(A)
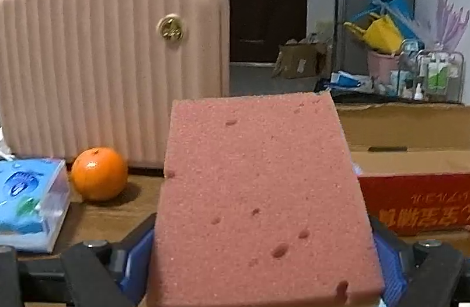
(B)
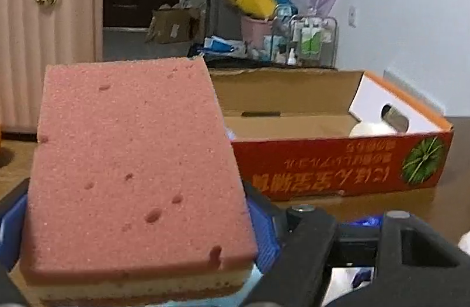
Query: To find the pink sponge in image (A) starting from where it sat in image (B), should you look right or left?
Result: right
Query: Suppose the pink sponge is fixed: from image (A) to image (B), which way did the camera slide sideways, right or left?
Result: right
